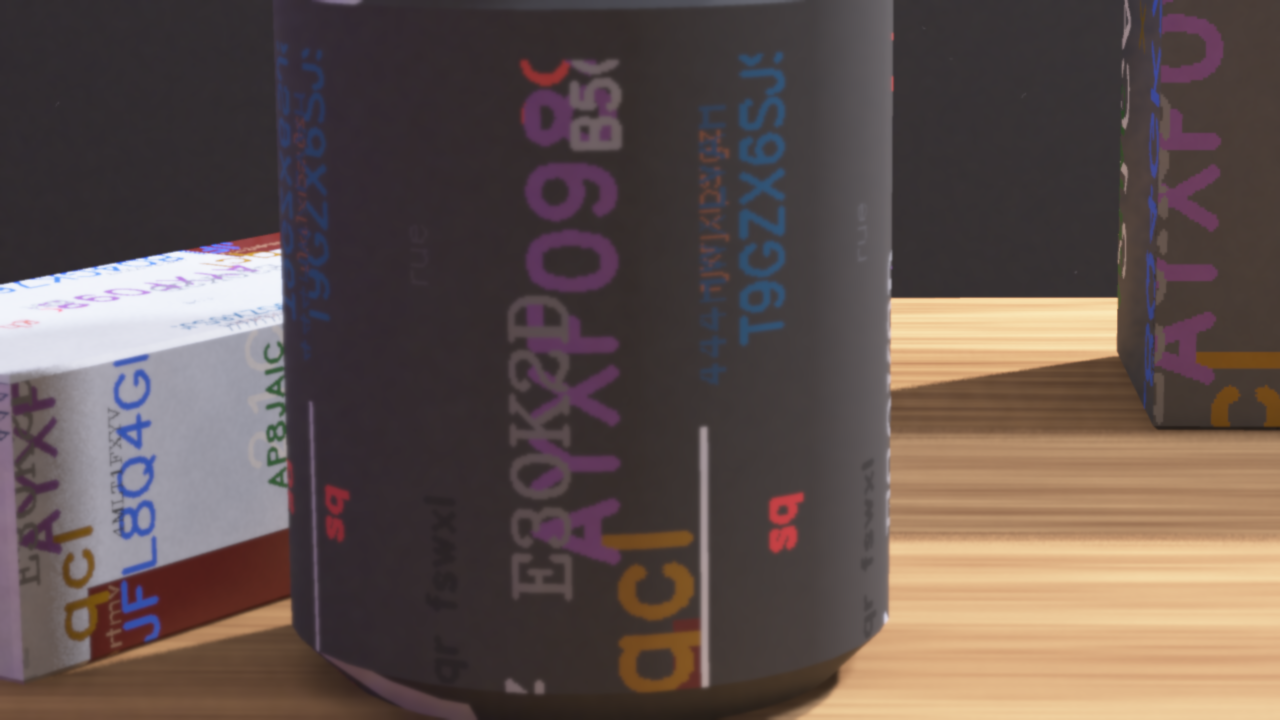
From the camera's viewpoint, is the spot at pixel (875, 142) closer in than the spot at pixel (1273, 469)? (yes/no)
Yes.
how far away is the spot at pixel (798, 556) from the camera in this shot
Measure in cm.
I'd say 35.4 centimetres.
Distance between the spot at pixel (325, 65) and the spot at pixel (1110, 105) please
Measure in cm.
Looks like 60.1 centimetres.
